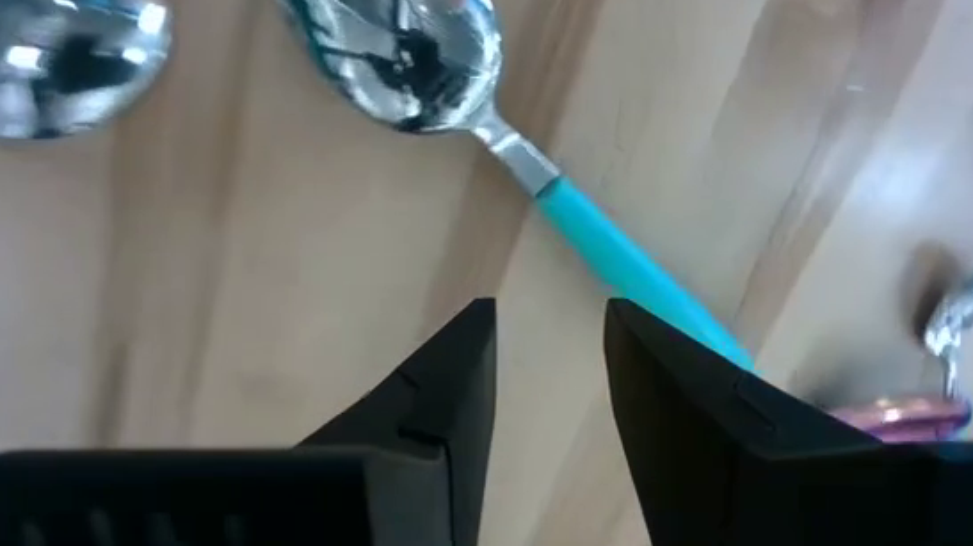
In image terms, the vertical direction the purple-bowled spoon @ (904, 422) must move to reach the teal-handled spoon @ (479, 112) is up.
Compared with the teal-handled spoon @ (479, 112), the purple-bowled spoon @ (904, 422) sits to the right in the photo.
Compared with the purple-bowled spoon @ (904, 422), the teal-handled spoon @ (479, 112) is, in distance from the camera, closer.
